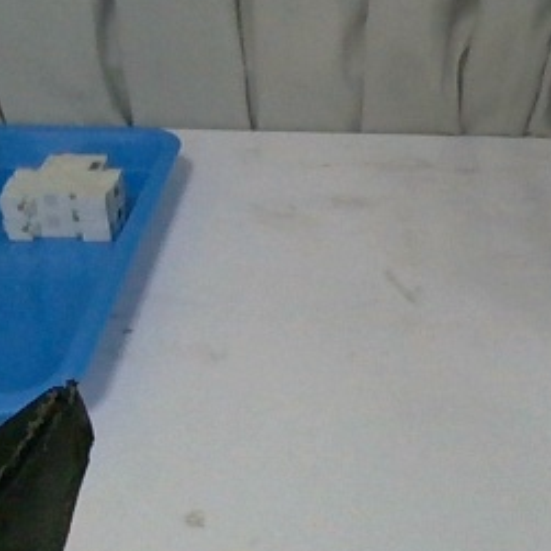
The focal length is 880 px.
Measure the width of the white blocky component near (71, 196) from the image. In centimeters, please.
8.2 centimeters
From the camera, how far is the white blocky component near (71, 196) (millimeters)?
586 millimeters
